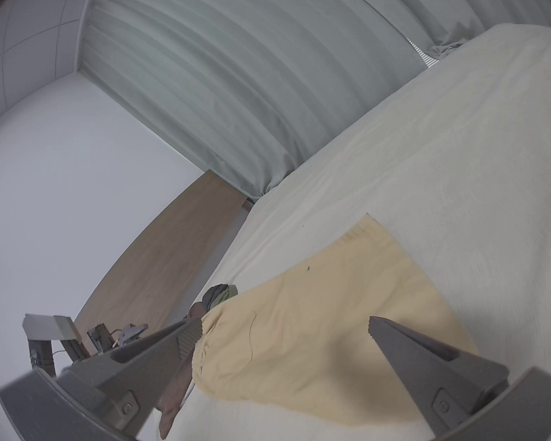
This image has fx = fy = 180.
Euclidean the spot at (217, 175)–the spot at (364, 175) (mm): 1249
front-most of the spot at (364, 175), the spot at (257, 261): spot at (364, 175)
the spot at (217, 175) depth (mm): 1405
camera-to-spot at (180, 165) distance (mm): 1315
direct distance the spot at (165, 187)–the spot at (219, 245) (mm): 571
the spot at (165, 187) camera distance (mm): 1166
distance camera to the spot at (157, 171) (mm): 1177
